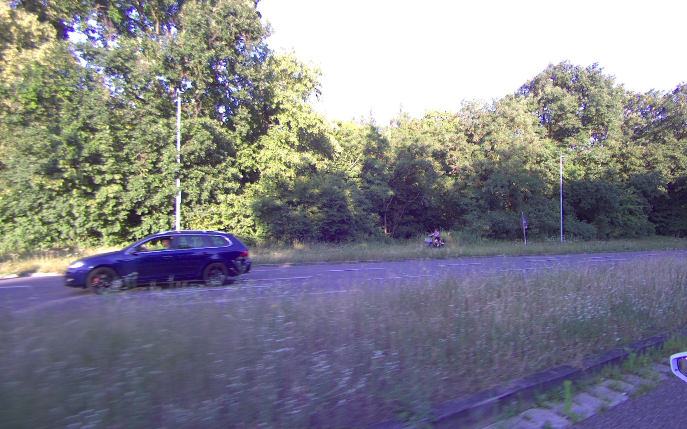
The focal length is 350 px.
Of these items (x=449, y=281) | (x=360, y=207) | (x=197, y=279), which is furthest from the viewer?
(x=360, y=207)

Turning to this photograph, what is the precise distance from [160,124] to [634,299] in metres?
21.4

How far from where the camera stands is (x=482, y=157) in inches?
1317

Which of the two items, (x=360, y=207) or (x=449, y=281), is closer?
(x=449, y=281)

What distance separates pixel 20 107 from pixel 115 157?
13.8ft

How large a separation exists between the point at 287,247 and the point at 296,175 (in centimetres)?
658

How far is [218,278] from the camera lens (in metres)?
10.5

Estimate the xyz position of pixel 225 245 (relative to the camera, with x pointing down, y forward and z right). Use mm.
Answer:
(756, 9793, -3353)

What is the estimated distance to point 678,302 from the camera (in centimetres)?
557

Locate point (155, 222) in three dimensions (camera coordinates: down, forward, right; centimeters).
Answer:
(27, 1945, -1052)

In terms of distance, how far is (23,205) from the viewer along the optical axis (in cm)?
1724

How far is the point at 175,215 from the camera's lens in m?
19.3

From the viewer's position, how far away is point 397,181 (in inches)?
1618

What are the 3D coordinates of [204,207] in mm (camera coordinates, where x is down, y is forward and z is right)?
(-537, 20467, -8240)

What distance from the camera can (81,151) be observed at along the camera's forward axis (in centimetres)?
1690

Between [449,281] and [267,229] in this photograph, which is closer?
[449,281]

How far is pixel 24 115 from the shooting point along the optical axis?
17209 mm

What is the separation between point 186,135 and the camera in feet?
74.2

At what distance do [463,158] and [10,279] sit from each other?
3201 centimetres

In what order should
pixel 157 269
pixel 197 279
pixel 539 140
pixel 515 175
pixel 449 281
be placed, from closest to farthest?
1. pixel 449 281
2. pixel 157 269
3. pixel 197 279
4. pixel 515 175
5. pixel 539 140

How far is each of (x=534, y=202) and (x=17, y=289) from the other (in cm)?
4008

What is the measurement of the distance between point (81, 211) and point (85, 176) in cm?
172

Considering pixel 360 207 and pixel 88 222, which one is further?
pixel 360 207
